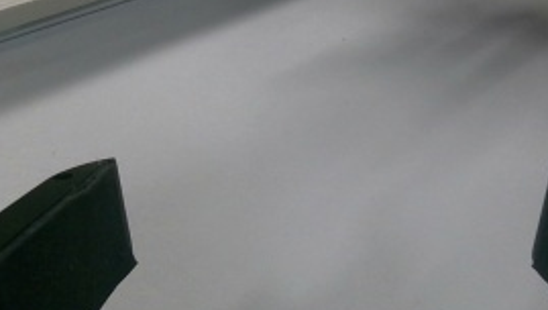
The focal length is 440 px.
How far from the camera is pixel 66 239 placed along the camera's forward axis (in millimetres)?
75

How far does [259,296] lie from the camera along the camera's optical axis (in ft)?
0.460

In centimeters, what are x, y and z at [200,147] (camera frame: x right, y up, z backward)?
(-2.9, 0.3, -18.1)

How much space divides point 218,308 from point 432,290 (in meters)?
0.072

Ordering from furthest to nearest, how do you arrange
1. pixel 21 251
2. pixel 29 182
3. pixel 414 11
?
pixel 414 11 → pixel 29 182 → pixel 21 251

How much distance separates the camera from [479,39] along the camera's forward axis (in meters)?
0.249

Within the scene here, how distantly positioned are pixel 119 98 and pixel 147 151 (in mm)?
34

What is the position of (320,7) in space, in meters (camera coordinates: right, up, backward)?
(0.027, 0.084, -0.258)

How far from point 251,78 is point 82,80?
0.074 metres

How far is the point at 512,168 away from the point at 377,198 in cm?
6.5

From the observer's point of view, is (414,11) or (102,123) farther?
(414,11)

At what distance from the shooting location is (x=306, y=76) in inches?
8.49

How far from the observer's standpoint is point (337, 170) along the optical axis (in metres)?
0.178

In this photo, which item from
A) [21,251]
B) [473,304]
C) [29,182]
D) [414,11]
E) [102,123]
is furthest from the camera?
[414,11]

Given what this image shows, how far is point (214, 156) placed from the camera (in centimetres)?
17.8

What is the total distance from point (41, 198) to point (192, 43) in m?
0.160

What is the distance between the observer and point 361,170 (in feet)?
0.585

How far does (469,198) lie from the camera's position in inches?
6.78

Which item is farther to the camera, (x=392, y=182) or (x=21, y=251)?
(x=392, y=182)

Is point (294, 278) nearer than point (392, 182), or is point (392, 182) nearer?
point (294, 278)

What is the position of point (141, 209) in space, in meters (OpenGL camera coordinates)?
(-0.047, -0.019, -0.160)

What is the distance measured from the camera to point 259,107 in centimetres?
19.9

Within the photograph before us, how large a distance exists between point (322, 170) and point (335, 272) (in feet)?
0.147
